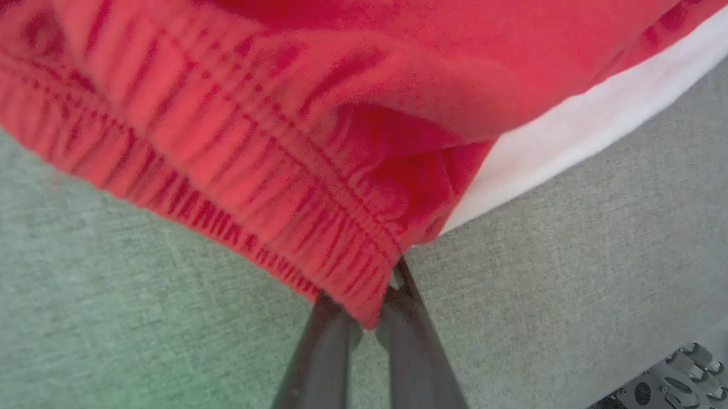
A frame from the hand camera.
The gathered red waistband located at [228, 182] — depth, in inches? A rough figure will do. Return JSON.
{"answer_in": 3}
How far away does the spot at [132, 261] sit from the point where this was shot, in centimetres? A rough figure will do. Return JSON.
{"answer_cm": 8}
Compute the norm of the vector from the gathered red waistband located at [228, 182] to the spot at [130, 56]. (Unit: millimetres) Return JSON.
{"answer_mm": 28}
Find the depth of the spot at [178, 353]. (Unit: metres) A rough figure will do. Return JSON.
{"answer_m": 0.08}
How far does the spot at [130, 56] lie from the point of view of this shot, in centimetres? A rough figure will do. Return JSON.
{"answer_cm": 6}
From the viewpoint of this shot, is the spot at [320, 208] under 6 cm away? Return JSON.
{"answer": false}
